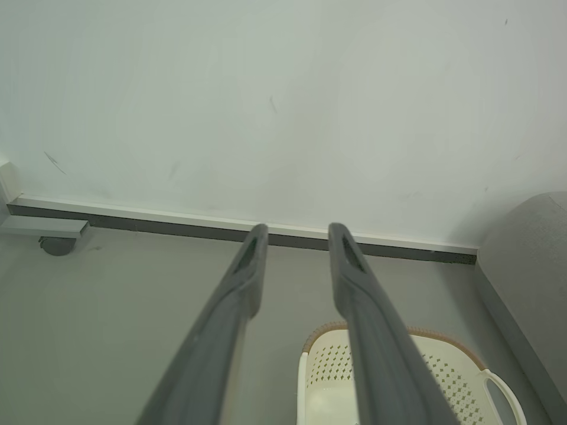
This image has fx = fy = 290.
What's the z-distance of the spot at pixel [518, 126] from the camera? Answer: about 23 inches
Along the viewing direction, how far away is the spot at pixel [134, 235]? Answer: about 28 inches
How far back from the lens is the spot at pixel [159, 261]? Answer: about 26 inches
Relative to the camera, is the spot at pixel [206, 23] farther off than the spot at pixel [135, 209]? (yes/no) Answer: no
